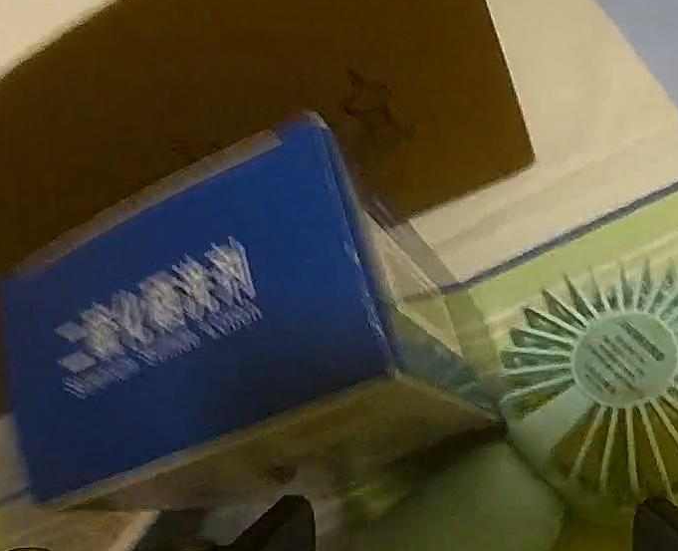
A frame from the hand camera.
Estimate how far the spot at (622, 123) lies from the spot at (7, 492) in the physical scene. ~0.271 meters
Which one is closer up, the spot at (622, 123) or the spot at (113, 415)? the spot at (113, 415)
How far does the spot at (546, 96) lie from the point of view of this shot? ~0.261 meters
Need to know if the spot at (571, 354) is further from the camera than the spot at (564, 151). Return a boolean. false
Checking: how far is the spot at (7, 492) from my camera right now? ~0.269 meters
How far into the scene is the spot at (496, 286), counting from the camera? ~0.224 meters
Can you estimate how far the spot at (496, 286) is from the spot at (546, 96)? ~0.083 meters
Please estimate how far the spot at (571, 354) lies from the spot at (564, 151). ~0.103 meters
